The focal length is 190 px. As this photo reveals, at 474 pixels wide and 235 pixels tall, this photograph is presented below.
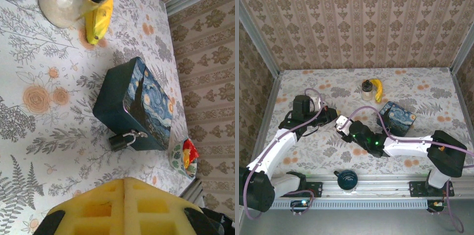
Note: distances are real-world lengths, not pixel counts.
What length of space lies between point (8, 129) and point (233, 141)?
73.0cm

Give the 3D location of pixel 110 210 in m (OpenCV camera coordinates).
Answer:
(-0.003, 0.033, 0.067)

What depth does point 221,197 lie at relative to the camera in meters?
0.731

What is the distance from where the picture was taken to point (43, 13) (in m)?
0.301

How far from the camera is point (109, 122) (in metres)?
0.364

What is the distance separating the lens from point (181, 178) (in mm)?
633

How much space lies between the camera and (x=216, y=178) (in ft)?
2.422

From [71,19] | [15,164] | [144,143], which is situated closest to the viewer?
[15,164]

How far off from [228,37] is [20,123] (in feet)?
2.458

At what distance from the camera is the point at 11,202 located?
0.754ft

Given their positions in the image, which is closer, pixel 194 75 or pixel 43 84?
pixel 43 84

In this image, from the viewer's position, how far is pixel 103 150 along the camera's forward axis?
366 millimetres

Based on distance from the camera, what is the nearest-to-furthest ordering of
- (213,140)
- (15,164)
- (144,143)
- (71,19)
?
1. (15,164)
2. (71,19)
3. (144,143)
4. (213,140)

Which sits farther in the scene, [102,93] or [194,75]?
[194,75]

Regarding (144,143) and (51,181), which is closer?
(51,181)

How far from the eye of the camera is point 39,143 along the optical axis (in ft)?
0.884

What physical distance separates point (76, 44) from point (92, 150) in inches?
7.69

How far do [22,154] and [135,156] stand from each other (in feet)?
0.858

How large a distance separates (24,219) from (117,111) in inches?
7.79

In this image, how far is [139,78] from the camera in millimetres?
362

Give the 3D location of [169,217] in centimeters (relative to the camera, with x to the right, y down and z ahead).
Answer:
(1.6, 3.0, 5.8)

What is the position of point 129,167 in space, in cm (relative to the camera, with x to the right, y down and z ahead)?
(2.6, 11.1, 42.0)

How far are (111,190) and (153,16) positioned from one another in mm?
695
